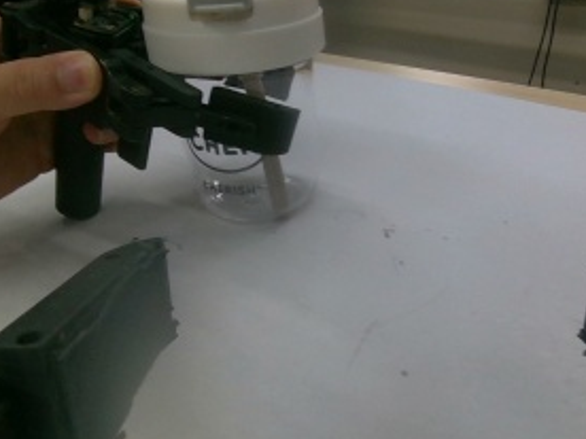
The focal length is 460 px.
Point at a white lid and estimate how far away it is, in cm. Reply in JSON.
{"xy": [228, 28], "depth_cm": 18.2}
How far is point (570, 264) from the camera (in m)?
0.214
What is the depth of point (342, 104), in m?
0.393
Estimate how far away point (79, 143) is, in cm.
23.7
